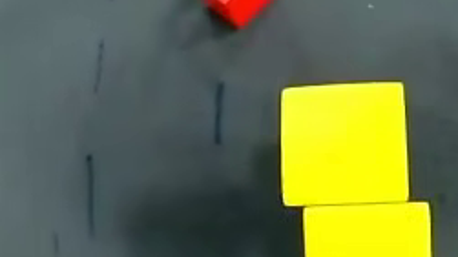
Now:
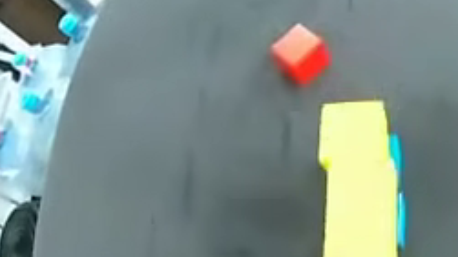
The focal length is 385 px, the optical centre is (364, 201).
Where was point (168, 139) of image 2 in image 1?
[63, 115]
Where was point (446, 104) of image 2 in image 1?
[447, 56]
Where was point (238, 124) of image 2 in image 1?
[149, 88]
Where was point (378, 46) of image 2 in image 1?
out of view
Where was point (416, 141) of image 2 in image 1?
[408, 109]
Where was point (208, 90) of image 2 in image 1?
[111, 41]
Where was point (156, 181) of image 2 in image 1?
[52, 176]
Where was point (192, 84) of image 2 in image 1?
[91, 35]
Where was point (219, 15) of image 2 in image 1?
out of view
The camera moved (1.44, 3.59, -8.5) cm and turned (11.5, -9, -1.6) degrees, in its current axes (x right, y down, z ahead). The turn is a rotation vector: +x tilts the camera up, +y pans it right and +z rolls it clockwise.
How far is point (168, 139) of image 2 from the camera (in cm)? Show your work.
Match in image 1: (63, 115)
Lens distortion: too large to triangulate
Depth by eye: about 30.2 cm
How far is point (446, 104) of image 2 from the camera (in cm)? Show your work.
Match in image 1: (447, 56)
Lens distortion: too large to triangulate
Depth by eye: about 27.6 cm
